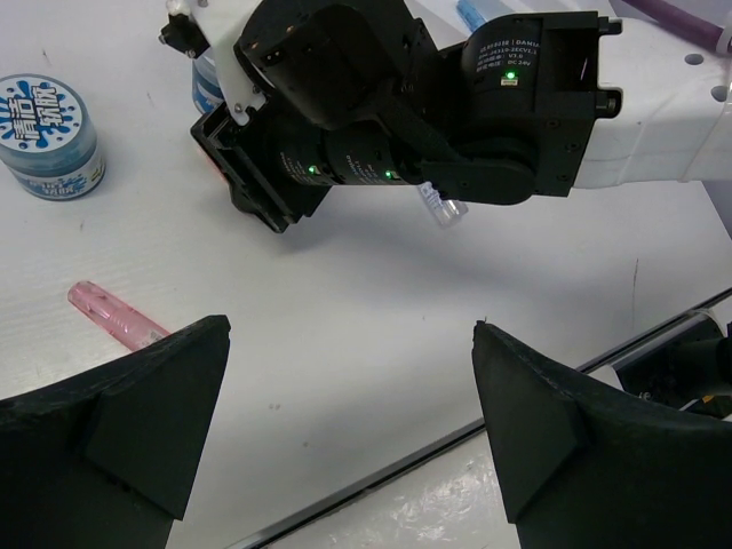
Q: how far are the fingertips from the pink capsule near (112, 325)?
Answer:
Roughly 263 mm.
